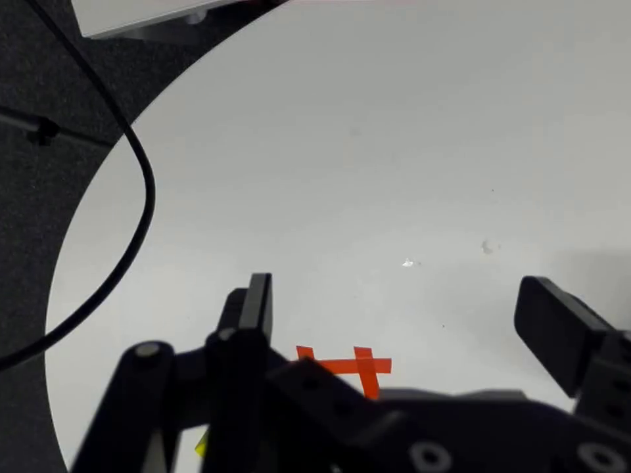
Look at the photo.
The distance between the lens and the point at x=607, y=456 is 7.1 centimeters.
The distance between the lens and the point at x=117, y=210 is 48.3 centimeters.
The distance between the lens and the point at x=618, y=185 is 35.6 centimeters.
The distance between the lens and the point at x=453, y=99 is 36.4 centimeters.
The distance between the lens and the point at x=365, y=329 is 45.6 centimeters.
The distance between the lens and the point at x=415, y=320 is 43.9 centimeters.
